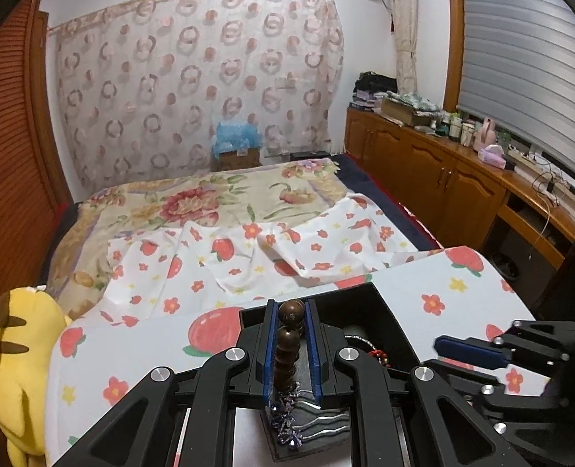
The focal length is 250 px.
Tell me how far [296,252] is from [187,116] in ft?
5.03

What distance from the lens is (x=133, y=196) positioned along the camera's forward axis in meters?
1.01

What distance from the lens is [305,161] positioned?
1.33 m

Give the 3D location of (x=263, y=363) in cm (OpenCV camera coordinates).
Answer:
(-0.9, 4.5, 7.5)

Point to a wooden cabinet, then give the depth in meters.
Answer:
[431, 171], 1.271 meters

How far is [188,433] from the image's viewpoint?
4.2 centimetres

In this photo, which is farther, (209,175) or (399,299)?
(209,175)

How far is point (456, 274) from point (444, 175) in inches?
46.29

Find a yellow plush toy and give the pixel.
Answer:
(18,357)

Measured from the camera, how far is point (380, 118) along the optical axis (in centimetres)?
161.0

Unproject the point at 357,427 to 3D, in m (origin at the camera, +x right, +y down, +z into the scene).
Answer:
(0.020, 0.054, 0.051)

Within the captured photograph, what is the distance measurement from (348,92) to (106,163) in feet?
7.00

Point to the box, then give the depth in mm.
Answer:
[376,314], 212 mm

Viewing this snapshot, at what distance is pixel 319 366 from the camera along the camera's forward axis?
0.236ft

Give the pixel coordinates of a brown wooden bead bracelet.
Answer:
(288, 350)

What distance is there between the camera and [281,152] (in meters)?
2.00

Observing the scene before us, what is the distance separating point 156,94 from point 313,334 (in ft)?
6.41

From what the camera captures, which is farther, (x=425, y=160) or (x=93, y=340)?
(x=425, y=160)

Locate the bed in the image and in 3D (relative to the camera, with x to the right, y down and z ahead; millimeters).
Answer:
(221, 203), at (-280, -130, 1004)

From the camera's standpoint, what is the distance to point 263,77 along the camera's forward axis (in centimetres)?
161.1

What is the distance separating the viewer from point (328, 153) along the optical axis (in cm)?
207.2

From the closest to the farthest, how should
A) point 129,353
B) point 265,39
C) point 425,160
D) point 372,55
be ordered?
point 129,353
point 425,160
point 265,39
point 372,55
